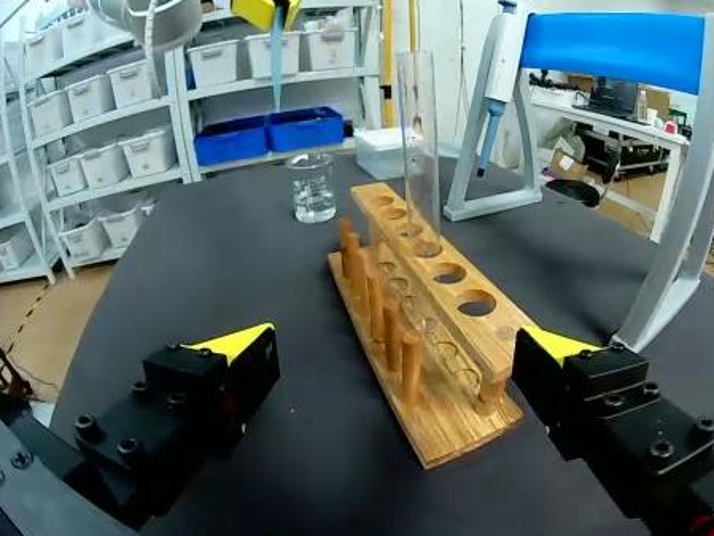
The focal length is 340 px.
How far off is the blue-topped stand at pixel <614, 50> from whoever took this picture? Report lengths in cm.
Answer:
roughly 17.1 cm
I want to know how far the pipette at pixel <498, 64> is from the camera. Report lengths in cm.
Answer:
roughly 27.7 cm
The point at <236, 5> from the blue-topped stand at pixel <614, 50>, distance? Report lengths in cm.
Answer:
roughly 29.8 cm
How far from the camera would you say the point at <205, 159> is? Report lengths in cm.
Answer:
roughly 166.0 cm
Say the depth of the point at <323, 210>. Report lengths in cm.
Answer:
roughly 45.5 cm
Taking 10 cm as the threshold, is the point at <523, 302> beyond it from the camera? (Y/N)
Answer:
Y
